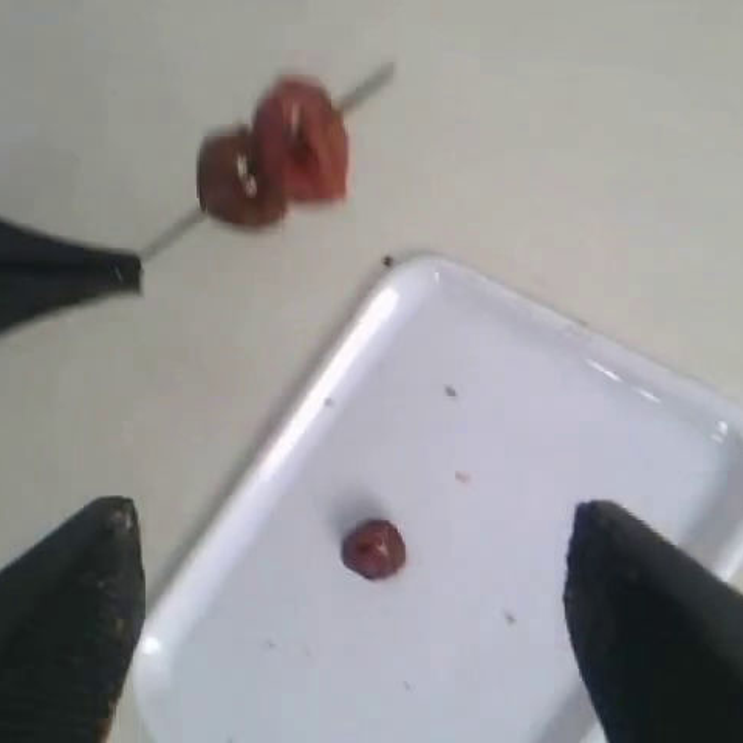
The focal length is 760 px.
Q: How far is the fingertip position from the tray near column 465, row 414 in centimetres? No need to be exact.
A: 21 centimeters
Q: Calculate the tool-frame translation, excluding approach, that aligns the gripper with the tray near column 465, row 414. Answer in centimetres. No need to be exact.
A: right 5 centimeters; down 7 centimeters
